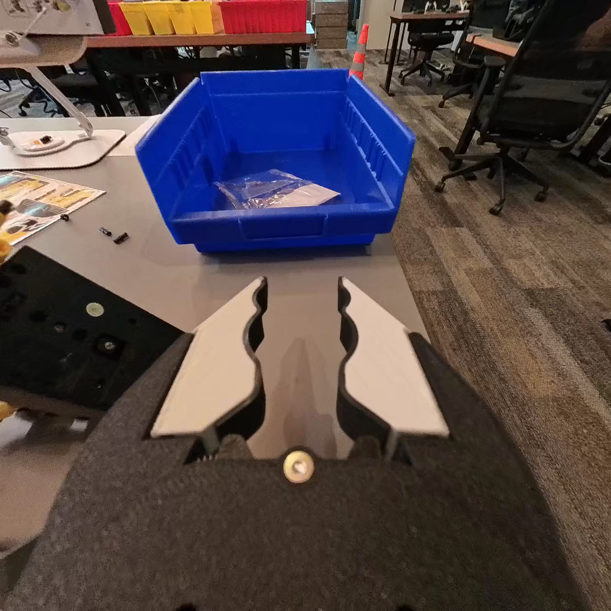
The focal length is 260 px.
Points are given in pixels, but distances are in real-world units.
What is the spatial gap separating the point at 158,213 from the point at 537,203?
2268 millimetres

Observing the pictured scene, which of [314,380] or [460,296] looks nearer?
[314,380]

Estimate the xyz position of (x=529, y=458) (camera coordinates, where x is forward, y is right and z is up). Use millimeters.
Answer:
(789, 688, -469)

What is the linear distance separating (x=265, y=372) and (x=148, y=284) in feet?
0.489

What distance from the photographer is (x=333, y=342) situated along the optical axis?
0.669ft

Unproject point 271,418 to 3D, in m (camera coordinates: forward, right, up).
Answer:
(0.167, -0.022, -0.074)

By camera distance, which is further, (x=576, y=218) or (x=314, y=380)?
(x=576, y=218)

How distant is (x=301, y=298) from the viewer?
232mm

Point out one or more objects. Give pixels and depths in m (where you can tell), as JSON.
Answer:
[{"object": "clear plastic bag", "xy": [274, 193]}, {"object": "blue bin", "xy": [281, 228], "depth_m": 0.233}]

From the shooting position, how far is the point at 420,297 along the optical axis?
1.202 metres

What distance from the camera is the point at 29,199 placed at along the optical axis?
0.346 m

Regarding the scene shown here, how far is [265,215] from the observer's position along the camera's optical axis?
8.79 inches

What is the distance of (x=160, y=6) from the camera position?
3.811 ft

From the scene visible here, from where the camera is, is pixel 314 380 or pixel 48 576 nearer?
pixel 48 576

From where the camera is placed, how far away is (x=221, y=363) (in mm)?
81

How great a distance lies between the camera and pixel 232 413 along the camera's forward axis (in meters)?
0.066

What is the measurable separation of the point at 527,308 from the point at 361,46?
252.7cm

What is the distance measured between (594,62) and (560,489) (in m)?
1.782
